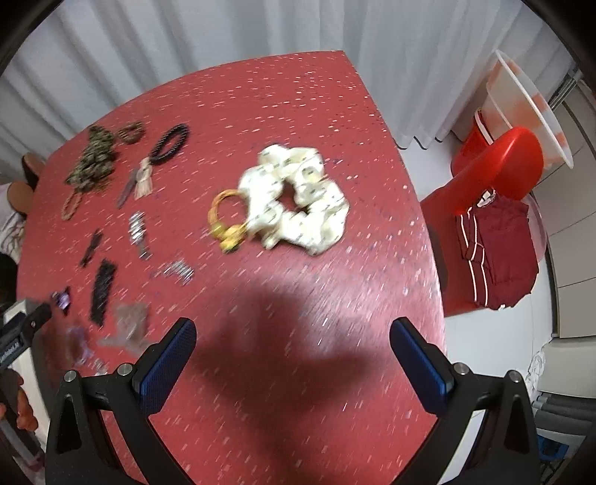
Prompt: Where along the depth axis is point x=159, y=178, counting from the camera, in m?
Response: 0.231 m from the camera.

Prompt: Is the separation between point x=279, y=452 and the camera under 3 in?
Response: No

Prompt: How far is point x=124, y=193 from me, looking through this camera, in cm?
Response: 22.9 cm from the camera.

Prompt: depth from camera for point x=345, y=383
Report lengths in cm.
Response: I'd say 17.0 cm.

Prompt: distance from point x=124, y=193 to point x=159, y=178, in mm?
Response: Looks like 56 mm.

